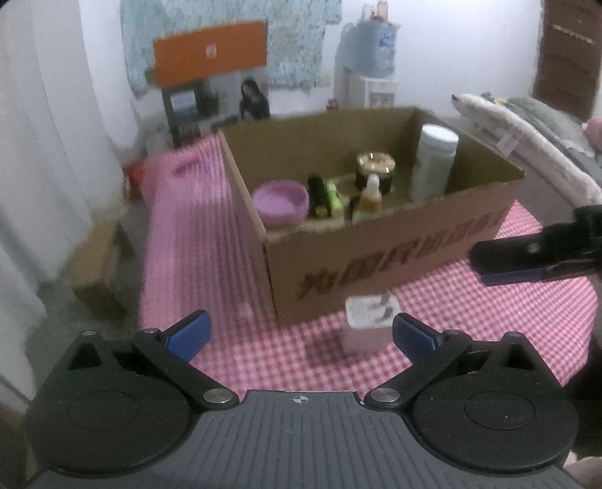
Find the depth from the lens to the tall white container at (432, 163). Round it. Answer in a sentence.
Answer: In this image, the depth of the tall white container at (432, 163) is roughly 32 centimetres.
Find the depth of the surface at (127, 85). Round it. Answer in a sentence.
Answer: In this image, the depth of the surface at (127, 85) is roughly 120 centimetres.
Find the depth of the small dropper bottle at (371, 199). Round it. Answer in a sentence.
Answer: In this image, the depth of the small dropper bottle at (371, 199) is roughly 25 centimetres.
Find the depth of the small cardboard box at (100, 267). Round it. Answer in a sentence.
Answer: In this image, the depth of the small cardboard box at (100, 267) is roughly 68 centimetres.
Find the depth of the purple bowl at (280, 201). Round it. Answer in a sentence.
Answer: In this image, the depth of the purple bowl at (280, 201) is roughly 37 centimetres.
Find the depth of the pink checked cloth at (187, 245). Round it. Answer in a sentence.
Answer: In this image, the depth of the pink checked cloth at (187, 245) is roughly 33 centimetres.
